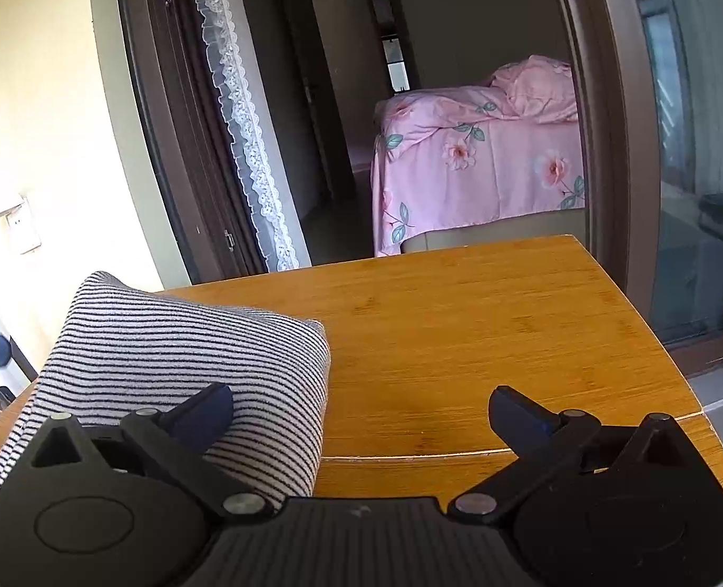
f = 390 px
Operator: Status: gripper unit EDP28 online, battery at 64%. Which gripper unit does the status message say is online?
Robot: EDP28
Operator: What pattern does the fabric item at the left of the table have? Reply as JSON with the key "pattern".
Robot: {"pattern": "stripes"}
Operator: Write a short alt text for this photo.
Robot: A robot gripper over a wooden table beside a fabric-covered object, with a bedroom seen through a doorway behind.
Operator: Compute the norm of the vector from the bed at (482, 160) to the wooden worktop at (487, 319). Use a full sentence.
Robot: The 3D distance between the bed at (482, 160) and the wooden worktop at (487, 319) comes to 98.6 cm.
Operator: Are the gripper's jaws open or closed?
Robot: Open
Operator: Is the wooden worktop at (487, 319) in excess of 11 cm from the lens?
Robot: yes
